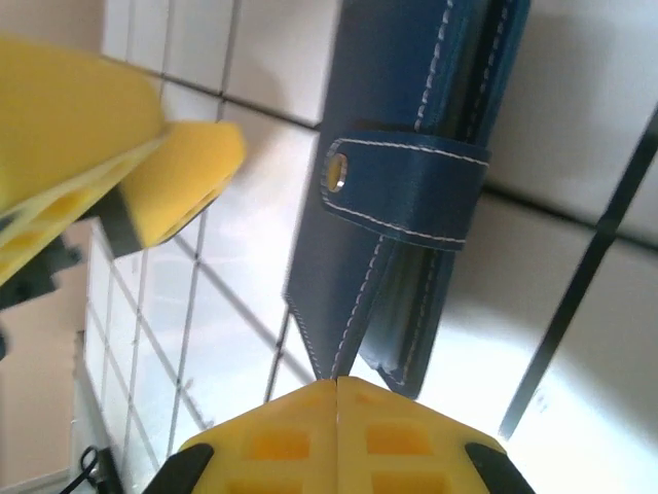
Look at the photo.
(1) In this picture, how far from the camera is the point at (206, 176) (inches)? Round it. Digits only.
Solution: 7
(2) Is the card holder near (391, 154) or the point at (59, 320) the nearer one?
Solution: card holder near (391, 154)
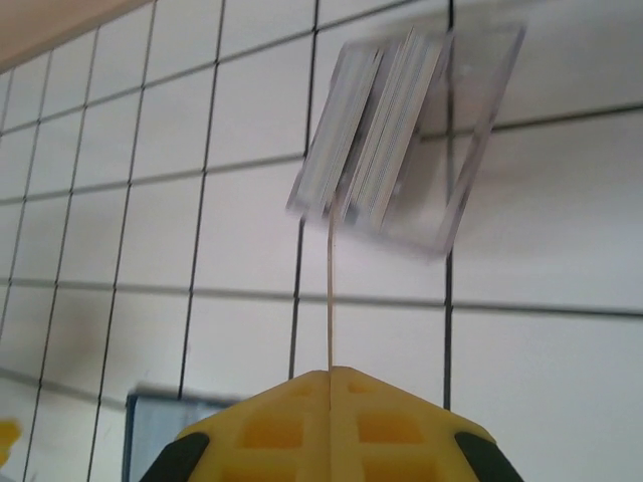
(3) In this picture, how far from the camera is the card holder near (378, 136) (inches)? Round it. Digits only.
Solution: 8
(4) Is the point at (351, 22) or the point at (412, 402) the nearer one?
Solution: point at (412, 402)
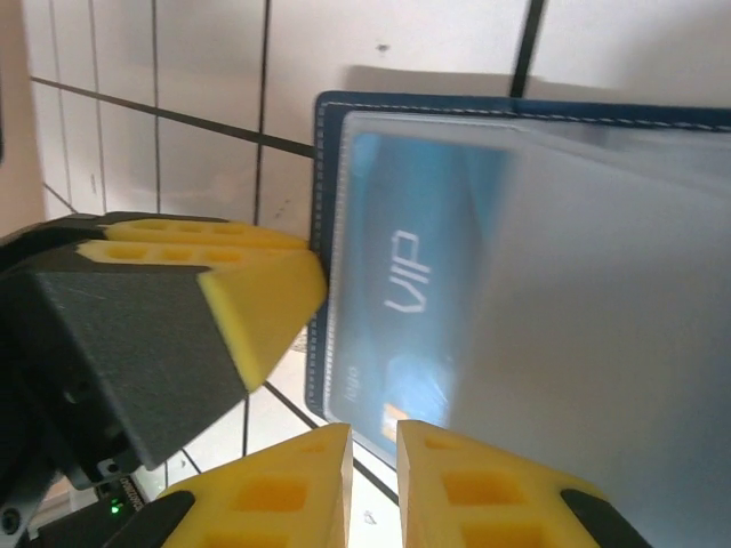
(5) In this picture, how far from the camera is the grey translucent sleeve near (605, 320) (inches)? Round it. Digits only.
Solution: 3
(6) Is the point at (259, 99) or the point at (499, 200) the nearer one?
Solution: point at (499, 200)
